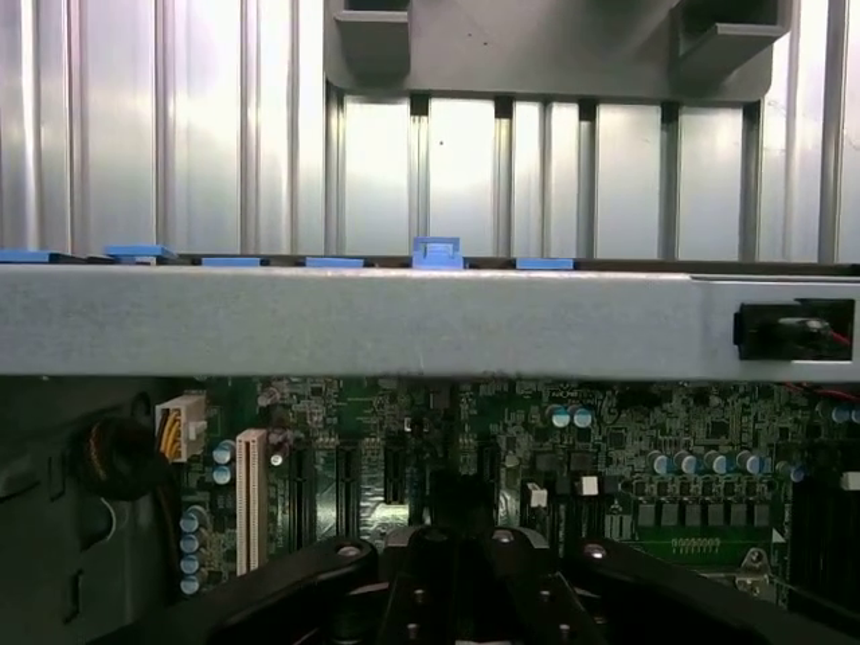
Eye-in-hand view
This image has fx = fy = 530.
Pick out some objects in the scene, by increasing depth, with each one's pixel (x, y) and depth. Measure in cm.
- blue plastic clip: [429, 253], 11.5 cm
- black cable bundle: [116, 458], 17.5 cm
- white power connector: [191, 409], 21.5 cm
- gray plastic bracket: [702, 51], 21.8 cm
- green circuit board: [687, 475], 23.4 cm

